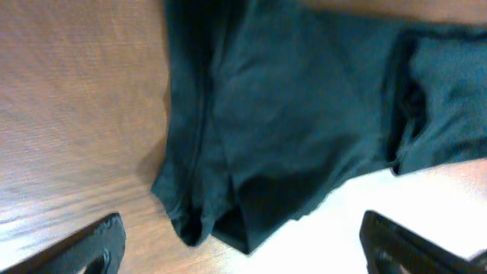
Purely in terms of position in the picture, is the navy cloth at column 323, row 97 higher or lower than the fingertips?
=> higher
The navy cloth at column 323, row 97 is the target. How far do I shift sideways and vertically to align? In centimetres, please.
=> 5.7 cm right, 2.0 cm up
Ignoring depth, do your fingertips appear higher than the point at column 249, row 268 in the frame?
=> yes
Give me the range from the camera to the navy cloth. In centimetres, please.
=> about 17.6 cm
